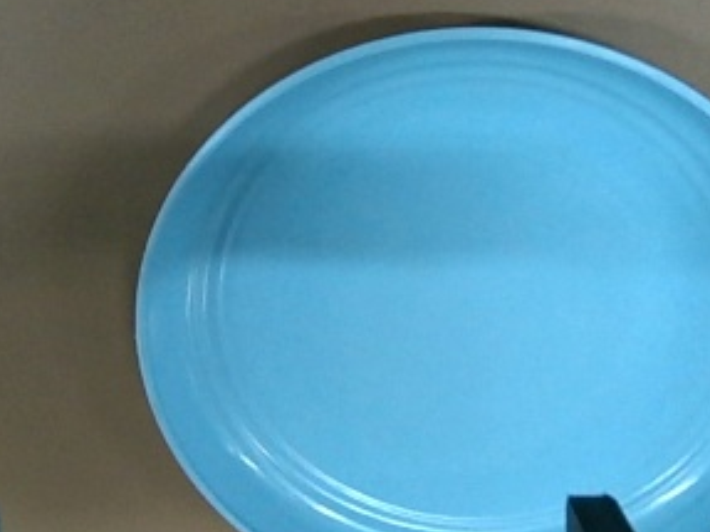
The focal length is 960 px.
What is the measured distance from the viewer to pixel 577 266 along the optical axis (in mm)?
281

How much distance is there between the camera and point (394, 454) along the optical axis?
318 mm

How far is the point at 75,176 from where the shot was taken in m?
0.29

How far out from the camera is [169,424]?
0.978 ft

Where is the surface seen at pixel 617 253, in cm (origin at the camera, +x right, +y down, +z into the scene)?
(7.5, -0.4, 27.7)

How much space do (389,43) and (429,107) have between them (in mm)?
31

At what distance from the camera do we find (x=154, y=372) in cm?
29.1

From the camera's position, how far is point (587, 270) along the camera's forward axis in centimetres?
28.1

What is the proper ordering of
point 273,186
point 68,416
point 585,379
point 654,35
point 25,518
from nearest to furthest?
point 654,35, point 273,186, point 585,379, point 68,416, point 25,518

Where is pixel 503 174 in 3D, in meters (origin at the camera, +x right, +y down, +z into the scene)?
(0.042, -0.026, 0.270)

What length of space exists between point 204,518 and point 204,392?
2.66 inches

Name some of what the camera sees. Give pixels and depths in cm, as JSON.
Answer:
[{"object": "smooth round blue plate", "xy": [491, 345], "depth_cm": 29.7}]

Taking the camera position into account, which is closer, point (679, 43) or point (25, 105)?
point (679, 43)

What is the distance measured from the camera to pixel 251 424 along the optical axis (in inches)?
12.33

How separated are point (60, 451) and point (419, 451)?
126 millimetres

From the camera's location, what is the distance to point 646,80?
0.23m

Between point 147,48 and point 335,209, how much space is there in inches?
2.79

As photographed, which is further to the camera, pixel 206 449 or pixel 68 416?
pixel 68 416
